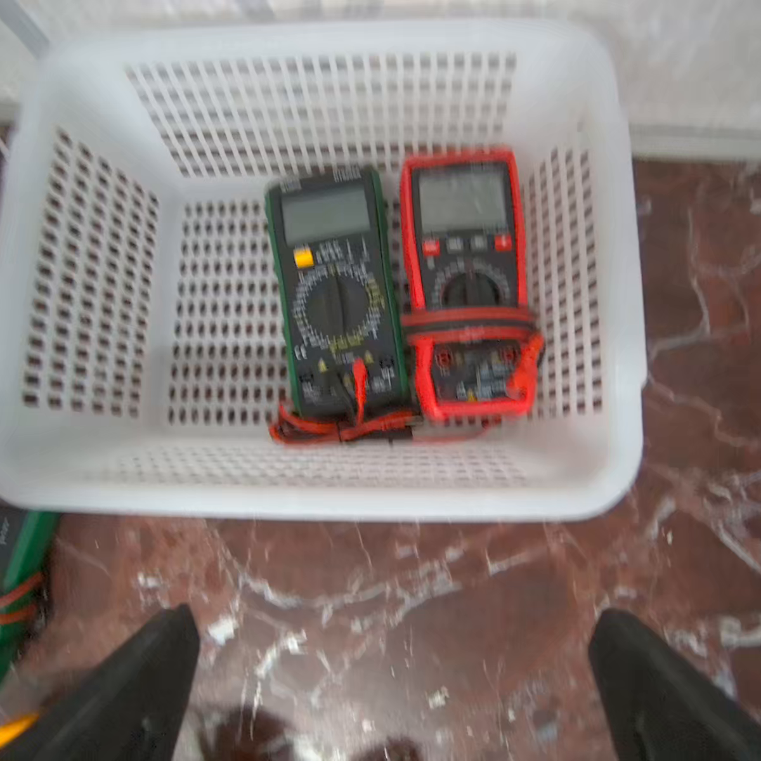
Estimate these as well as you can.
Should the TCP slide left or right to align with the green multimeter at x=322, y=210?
left
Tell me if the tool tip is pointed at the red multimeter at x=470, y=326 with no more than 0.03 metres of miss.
no
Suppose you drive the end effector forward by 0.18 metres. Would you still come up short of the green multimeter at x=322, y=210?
yes
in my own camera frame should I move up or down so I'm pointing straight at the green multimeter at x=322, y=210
up
